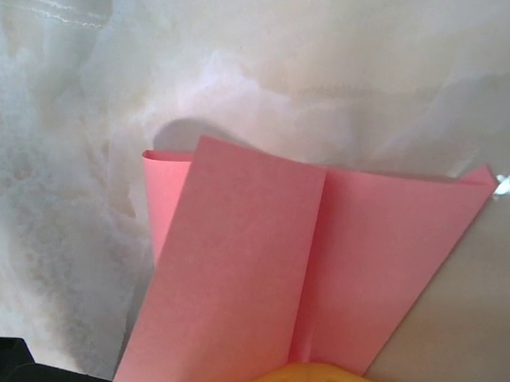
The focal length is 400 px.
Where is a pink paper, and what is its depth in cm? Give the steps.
Position in the image: (214, 327)
Edges: (146, 298), (287, 357)
Apparent size = √((287 − 146)² + (357 − 298)²) = 153 px
Actual size ≈ 3.0 cm
Distance = focal length × actual size ÷ apparent size = 400 × 3.0 ÷ 153 = 7.8 cm
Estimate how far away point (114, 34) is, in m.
0.107
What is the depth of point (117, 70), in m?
0.109
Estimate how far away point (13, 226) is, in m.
0.179
